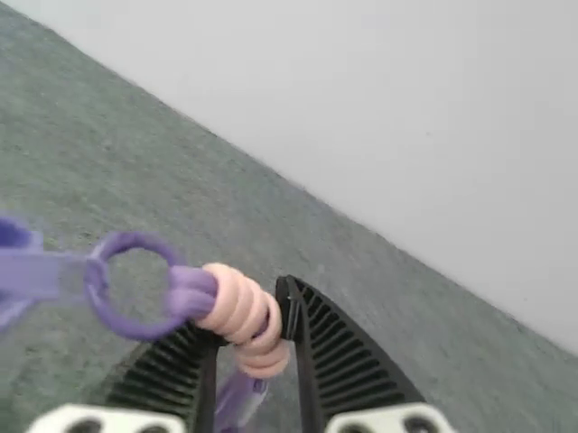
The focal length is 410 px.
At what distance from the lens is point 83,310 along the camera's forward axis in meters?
0.26

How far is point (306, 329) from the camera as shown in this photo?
10.4cm

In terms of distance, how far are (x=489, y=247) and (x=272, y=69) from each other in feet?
1.09

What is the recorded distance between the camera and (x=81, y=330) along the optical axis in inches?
9.89

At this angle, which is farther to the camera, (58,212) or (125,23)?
(125,23)

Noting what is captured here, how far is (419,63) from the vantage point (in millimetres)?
380

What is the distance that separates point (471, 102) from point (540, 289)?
266 millimetres

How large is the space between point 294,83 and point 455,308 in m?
0.28

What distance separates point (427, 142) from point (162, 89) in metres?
0.29

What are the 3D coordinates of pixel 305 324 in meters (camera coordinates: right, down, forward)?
(0.002, 0.028, 0.106)

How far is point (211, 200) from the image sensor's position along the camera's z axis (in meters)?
0.36

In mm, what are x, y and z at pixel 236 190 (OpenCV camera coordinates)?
(-58, -25, 384)

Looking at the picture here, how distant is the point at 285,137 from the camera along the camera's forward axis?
0.45 metres

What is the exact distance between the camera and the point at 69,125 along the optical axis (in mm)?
346

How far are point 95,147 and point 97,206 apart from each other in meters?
0.06

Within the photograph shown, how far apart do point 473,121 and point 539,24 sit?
0.10 m

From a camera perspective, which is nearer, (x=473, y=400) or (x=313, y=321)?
(x=313, y=321)

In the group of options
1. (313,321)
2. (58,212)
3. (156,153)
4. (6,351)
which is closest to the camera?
(313,321)

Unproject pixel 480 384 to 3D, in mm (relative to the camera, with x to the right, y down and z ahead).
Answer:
(166, 152, 370)

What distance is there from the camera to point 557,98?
14.91 inches

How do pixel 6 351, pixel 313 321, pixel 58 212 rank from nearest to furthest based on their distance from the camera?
pixel 313 321
pixel 6 351
pixel 58 212

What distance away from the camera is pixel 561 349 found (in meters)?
0.46

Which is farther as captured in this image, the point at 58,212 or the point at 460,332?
the point at 460,332
